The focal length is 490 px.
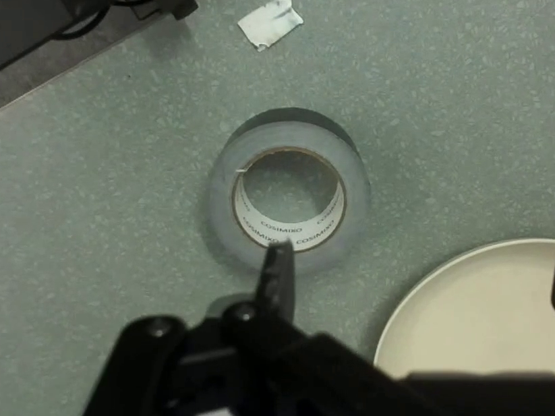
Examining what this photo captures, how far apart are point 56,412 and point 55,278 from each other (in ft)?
0.483

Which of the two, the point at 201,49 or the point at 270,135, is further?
the point at 201,49

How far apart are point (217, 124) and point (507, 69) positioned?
224 mm

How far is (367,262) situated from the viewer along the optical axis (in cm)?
41.9

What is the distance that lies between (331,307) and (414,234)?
0.323 ft

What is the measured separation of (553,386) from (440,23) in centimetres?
31.4

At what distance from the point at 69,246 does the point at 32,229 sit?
3.2cm

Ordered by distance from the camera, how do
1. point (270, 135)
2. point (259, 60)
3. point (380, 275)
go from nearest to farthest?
point (270, 135) → point (259, 60) → point (380, 275)

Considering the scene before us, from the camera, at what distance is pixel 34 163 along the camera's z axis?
1.337ft

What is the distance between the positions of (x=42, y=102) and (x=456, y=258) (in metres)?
0.339

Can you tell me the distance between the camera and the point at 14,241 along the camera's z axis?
43.4 cm

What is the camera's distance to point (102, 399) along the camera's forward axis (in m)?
0.093

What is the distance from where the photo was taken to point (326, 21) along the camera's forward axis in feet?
1.157

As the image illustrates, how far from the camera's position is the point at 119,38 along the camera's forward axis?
378 mm

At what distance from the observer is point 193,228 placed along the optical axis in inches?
16.55

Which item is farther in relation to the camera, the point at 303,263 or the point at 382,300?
the point at 382,300

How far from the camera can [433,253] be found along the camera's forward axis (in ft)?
1.348

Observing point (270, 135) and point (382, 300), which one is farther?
point (382, 300)

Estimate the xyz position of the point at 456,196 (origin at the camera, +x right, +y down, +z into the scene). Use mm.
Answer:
(146, -9, 392)

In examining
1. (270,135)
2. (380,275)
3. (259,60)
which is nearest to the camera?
(270,135)

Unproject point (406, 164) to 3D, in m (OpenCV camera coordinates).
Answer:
(0.103, -0.035, 0.385)

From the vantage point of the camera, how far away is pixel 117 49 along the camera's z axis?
1.213 feet

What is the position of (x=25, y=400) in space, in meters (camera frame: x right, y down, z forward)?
(-0.236, 0.182, 0.497)
